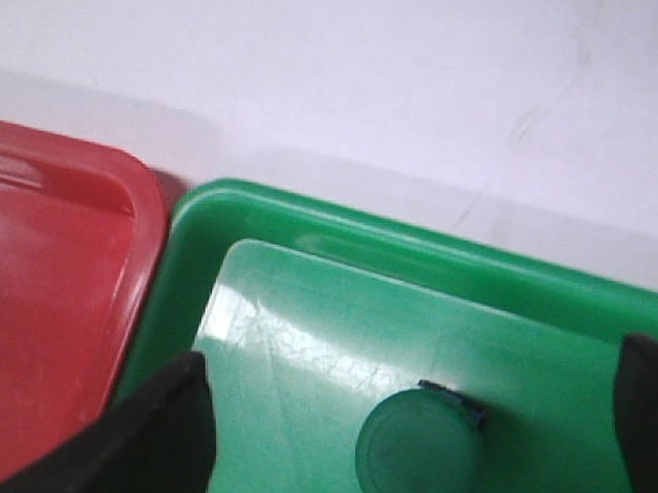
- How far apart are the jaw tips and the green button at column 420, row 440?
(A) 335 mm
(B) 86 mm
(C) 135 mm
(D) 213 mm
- B
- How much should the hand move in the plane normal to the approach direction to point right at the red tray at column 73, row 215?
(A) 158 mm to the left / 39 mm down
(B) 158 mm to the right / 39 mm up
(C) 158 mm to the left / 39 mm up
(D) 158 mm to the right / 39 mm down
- A
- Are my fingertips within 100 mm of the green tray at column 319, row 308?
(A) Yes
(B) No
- B
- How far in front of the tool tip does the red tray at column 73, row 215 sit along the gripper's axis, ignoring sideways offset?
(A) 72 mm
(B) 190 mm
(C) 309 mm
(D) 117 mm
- B
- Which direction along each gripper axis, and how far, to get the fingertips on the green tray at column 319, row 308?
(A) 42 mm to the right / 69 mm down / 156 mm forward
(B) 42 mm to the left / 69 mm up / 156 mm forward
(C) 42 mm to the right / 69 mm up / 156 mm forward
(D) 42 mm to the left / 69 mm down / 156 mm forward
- D
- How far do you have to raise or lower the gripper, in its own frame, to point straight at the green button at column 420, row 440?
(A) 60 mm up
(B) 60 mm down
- B
